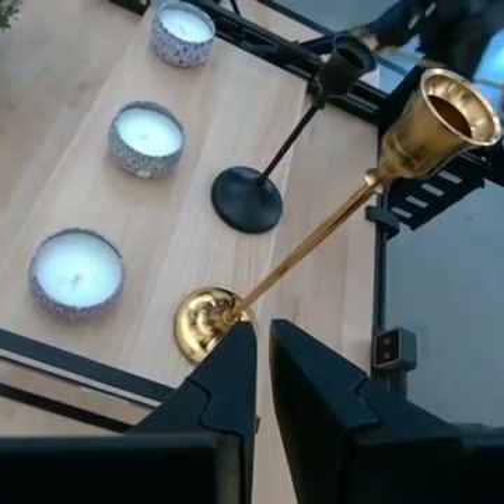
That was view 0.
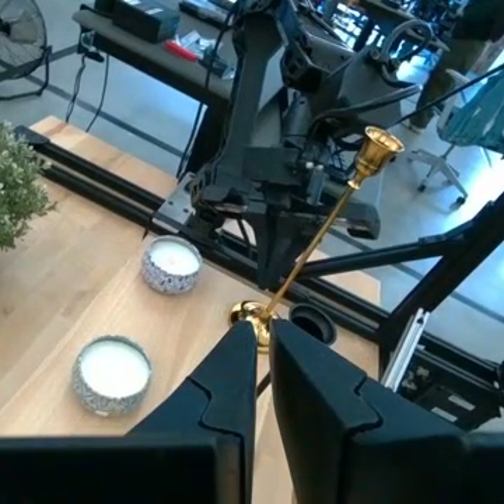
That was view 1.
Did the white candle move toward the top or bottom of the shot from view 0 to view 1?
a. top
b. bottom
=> b.
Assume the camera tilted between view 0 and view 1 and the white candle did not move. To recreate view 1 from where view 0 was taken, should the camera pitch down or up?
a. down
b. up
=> b.
